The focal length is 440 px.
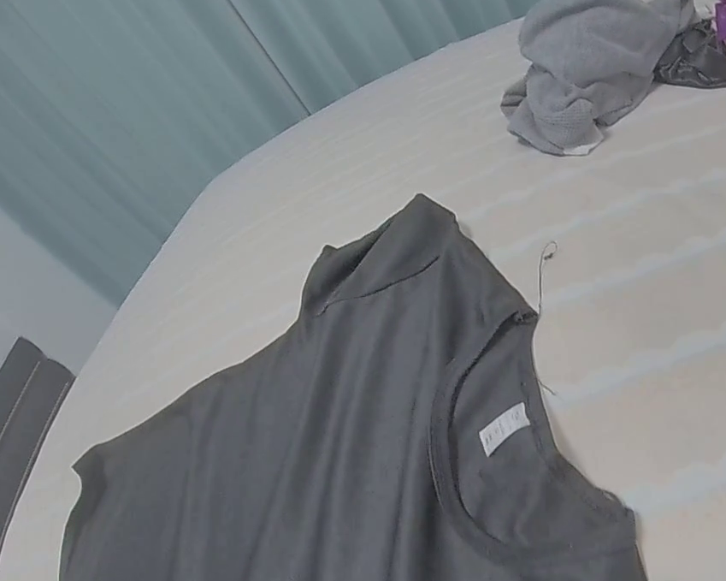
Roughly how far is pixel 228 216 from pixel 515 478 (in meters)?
0.959

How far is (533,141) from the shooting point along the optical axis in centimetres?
44.4

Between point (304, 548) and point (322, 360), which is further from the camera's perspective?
point (322, 360)

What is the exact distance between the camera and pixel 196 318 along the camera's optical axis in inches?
26.75

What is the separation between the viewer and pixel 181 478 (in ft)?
1.325

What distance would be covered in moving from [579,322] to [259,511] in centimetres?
26.0

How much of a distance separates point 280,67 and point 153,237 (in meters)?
1.065

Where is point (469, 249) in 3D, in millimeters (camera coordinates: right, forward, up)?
(83, 357, 35)

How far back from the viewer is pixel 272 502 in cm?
29.9

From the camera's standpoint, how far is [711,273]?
22.4 cm

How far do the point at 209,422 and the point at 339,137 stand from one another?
709 millimetres

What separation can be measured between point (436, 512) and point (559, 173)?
33.2cm

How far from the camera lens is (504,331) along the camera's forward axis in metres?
0.286

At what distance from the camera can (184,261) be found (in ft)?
3.328

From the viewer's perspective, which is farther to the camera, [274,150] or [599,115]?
[274,150]

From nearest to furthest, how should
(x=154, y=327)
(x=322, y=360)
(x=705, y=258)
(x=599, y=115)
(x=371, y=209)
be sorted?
1. (x=705, y=258)
2. (x=322, y=360)
3. (x=599, y=115)
4. (x=371, y=209)
5. (x=154, y=327)

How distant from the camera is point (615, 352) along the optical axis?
22.6 cm

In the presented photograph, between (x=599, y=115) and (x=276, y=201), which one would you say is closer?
(x=599, y=115)

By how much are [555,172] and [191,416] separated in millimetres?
437

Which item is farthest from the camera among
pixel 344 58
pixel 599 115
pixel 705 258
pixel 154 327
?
pixel 344 58

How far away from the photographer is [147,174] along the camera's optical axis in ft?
6.723

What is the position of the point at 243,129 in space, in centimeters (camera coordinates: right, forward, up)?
(-48.4, 184.5, 63.7)

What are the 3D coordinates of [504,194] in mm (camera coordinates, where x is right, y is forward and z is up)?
(130, 423, 96)
